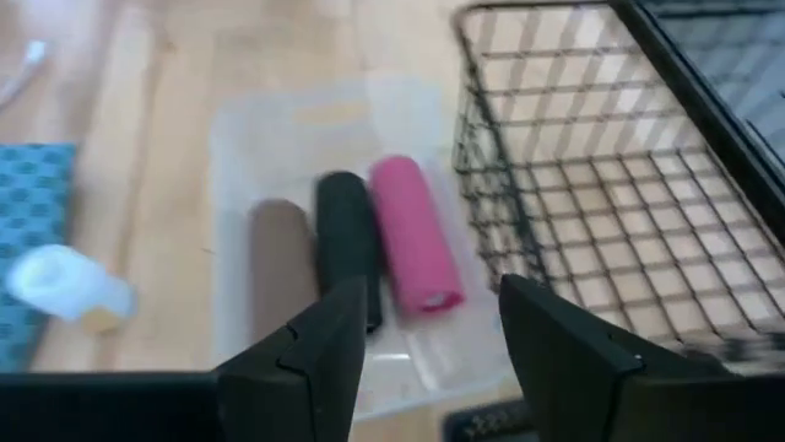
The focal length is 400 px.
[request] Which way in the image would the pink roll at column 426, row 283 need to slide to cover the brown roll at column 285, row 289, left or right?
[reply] left
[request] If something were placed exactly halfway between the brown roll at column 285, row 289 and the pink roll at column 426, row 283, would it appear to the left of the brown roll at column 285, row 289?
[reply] no
